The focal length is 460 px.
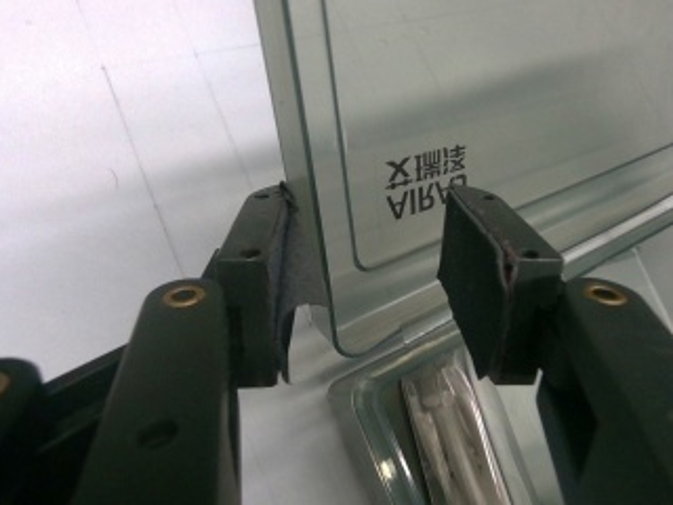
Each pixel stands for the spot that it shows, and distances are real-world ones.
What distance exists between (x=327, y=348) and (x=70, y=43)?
0.426 feet

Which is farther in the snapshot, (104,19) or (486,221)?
(104,19)

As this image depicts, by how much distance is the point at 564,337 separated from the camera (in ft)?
0.238

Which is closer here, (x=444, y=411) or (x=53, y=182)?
(x=444, y=411)

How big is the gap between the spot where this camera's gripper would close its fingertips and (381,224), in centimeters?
1.1

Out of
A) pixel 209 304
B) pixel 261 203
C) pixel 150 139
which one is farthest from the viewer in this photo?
pixel 150 139

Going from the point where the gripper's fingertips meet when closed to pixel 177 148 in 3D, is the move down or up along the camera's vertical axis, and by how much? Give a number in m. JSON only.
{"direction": "up", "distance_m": 0.030}

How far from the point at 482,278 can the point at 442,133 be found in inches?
1.87

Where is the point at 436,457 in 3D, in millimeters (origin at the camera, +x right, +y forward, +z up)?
(23, 102, -46)

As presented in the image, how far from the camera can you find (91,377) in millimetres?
70

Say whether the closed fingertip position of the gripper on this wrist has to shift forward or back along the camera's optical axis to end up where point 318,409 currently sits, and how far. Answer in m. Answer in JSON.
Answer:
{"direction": "forward", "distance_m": 0.033}

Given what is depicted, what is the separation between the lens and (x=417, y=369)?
4.28 inches

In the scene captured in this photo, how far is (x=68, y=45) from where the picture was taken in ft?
0.492

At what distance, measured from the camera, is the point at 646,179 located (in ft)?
0.550

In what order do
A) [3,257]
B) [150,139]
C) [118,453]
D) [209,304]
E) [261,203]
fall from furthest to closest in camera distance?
[150,139]
[3,257]
[261,203]
[209,304]
[118,453]

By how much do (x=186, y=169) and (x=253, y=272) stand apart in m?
0.085

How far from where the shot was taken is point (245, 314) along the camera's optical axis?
0.080 m

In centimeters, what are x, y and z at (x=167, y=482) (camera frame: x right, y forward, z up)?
(-1.7, 4.6, -2.3)

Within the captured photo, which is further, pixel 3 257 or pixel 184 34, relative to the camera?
pixel 184 34

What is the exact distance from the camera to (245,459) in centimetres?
13.0

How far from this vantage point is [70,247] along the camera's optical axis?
0.133 m

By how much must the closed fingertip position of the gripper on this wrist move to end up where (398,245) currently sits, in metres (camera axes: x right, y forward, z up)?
(0.009, 0.015, -0.003)

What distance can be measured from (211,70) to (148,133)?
34 millimetres

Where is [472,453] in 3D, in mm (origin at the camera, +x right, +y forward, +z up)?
(32, 105, -47)

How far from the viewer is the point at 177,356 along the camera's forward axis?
6.3 cm

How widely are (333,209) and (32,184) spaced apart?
0.093 meters
